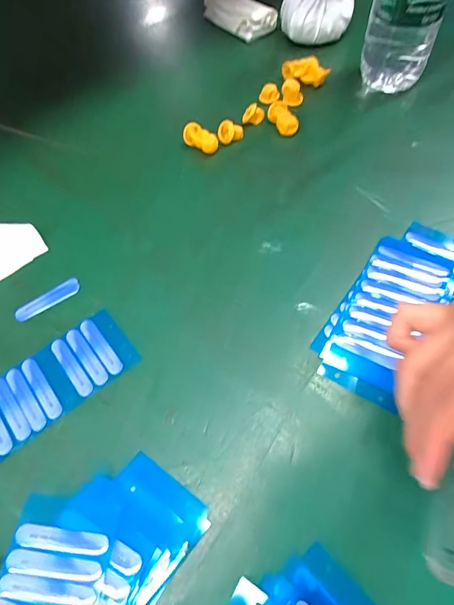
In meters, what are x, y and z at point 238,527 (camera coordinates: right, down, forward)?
(0.007, 0.130, 0.226)

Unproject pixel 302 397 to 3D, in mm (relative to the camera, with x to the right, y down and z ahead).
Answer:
(50, 63, 259)

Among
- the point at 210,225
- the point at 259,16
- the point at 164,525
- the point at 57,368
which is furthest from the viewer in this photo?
the point at 259,16

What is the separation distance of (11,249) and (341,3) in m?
0.423

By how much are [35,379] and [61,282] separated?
82mm

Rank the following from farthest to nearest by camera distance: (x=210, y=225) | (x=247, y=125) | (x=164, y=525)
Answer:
(x=247, y=125)
(x=210, y=225)
(x=164, y=525)

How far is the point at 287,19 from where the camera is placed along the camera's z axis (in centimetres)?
43.2

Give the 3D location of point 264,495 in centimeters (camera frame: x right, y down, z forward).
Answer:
(2.2, 11.5, 23.4)

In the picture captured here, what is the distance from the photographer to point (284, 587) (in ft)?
0.674

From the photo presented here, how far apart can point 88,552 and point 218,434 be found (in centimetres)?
9.3

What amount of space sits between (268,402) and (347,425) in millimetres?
51

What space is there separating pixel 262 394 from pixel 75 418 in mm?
125

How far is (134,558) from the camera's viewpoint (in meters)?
0.208

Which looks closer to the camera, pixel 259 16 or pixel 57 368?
pixel 57 368

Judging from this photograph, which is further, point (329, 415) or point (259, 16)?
point (259, 16)

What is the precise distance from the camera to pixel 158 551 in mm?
213

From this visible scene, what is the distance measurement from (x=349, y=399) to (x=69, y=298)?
0.222m

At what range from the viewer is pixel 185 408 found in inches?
10.27

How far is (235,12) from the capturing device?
1.496ft

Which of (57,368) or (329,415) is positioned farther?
(57,368)

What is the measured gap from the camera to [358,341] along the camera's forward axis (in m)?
0.270

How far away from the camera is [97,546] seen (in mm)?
210

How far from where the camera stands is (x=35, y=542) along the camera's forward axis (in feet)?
0.693
